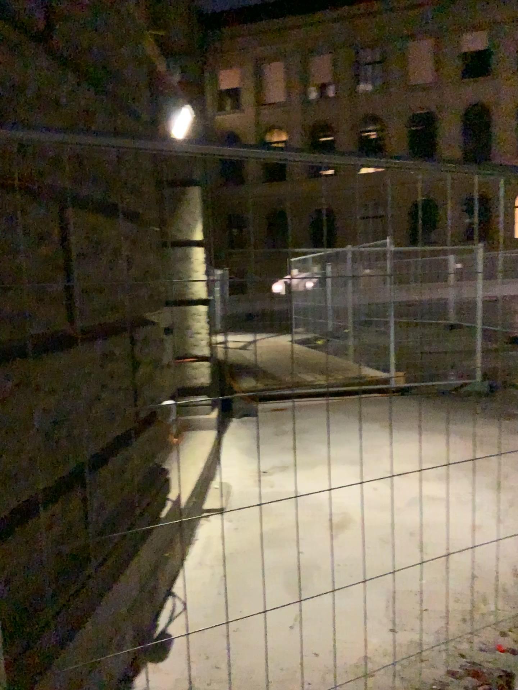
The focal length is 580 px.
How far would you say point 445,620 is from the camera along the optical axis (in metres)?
2.68

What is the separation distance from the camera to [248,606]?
279 centimetres

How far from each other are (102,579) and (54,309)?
0.98 meters

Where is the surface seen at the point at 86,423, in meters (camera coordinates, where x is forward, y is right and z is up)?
(2.12, -0.63, -0.32)

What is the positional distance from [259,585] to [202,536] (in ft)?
1.88

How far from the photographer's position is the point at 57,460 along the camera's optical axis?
6.20ft

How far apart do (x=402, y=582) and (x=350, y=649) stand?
597 mm

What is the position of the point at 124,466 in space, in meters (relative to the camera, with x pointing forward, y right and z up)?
(2.43, -0.56, -0.54)

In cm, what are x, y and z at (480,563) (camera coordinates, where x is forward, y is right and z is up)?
(302, 117, -119)

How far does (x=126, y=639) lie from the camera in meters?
2.16

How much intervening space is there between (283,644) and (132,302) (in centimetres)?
167

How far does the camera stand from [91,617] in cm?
205

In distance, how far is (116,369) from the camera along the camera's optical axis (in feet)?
8.09

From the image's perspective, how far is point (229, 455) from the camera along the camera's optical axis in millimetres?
4367

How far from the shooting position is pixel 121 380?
8.27 feet

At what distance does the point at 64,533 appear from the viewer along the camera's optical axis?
1768 mm
